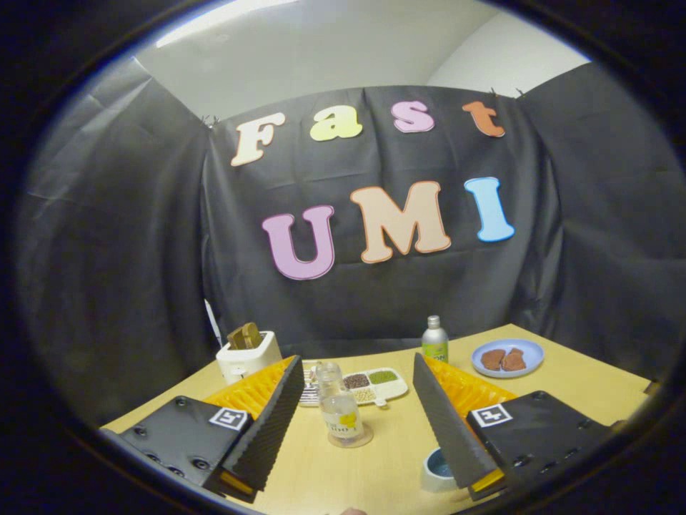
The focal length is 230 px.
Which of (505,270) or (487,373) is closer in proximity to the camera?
(487,373)

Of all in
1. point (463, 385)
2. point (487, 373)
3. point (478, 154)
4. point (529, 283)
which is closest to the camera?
point (463, 385)

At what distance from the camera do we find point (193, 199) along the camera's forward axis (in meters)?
0.88

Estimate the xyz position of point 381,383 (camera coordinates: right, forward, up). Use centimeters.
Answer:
(8.7, 48.4, -34.7)

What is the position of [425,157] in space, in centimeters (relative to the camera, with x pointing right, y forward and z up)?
(33.8, 86.6, 49.1)

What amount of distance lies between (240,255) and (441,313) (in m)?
0.86

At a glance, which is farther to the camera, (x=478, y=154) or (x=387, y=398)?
(x=478, y=154)

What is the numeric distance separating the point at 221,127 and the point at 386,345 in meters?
1.49

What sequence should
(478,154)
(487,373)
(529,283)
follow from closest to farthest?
(487,373), (529,283), (478,154)

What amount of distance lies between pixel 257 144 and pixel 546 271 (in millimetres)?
1469

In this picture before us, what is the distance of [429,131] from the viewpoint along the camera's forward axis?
87.4cm

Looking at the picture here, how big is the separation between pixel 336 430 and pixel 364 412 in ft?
0.45

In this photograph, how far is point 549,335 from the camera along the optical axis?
2.259 feet

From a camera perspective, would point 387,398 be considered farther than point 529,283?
No

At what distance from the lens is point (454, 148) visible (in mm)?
856

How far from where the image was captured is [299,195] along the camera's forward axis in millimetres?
911

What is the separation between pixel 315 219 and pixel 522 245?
0.85 meters

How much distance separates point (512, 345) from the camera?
1.606 feet

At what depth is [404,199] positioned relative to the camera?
0.86 metres

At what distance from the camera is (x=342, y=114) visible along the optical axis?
926mm

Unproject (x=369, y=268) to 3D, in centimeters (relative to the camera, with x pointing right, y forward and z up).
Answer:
(9.5, 85.5, -4.6)

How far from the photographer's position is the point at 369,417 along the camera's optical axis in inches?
14.28

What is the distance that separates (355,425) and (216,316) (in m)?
0.86
